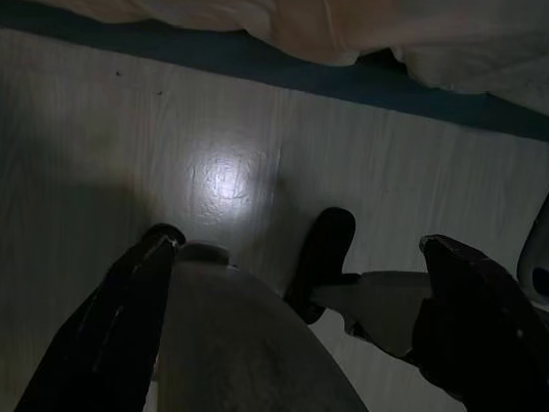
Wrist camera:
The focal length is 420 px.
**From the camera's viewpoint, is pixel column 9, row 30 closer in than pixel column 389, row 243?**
yes

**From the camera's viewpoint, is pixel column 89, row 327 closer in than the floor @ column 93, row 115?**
yes

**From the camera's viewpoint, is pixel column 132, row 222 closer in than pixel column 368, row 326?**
no

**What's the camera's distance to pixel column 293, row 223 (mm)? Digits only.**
639

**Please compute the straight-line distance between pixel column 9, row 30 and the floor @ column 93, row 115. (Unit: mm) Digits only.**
139

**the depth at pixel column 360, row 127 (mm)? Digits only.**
656

